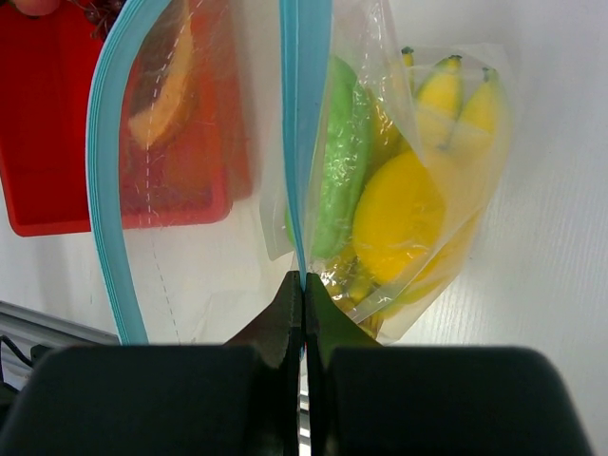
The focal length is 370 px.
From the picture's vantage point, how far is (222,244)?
0.408 m

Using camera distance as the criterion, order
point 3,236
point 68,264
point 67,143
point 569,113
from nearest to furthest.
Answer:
point 569,113, point 67,143, point 68,264, point 3,236

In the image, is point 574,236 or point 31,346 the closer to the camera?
point 574,236

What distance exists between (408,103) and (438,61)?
73mm

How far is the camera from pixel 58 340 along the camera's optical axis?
0.538 meters

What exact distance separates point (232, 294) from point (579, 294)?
32.6cm

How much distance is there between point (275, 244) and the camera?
38.8cm

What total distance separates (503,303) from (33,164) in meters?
0.517

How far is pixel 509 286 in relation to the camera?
30.8 cm

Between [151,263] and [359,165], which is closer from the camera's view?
[359,165]

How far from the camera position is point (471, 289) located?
0.319 meters

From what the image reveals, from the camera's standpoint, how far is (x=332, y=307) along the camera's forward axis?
0.105 m

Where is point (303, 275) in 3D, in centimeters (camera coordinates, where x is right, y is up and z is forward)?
(-0.2, -1.5, 13.3)

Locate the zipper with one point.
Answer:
(306, 114)

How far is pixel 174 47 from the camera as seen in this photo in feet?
1.132

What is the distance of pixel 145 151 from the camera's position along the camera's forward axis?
1.200 feet

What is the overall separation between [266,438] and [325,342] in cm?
3.1

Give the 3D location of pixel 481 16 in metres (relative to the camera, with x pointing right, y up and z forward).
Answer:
(0.135, 0.168, 0.287)
